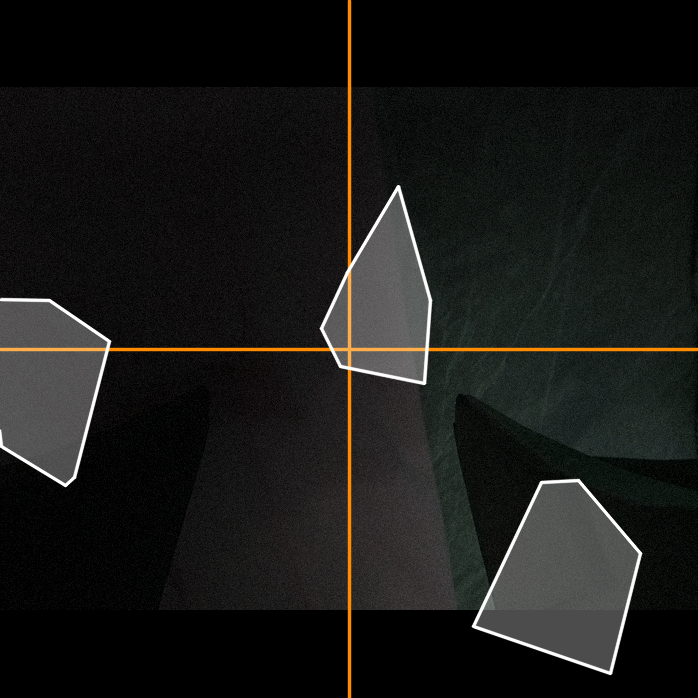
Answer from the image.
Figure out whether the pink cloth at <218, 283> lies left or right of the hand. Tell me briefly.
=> To reach the pink cloth at <218, 283>, the hand has to go left.
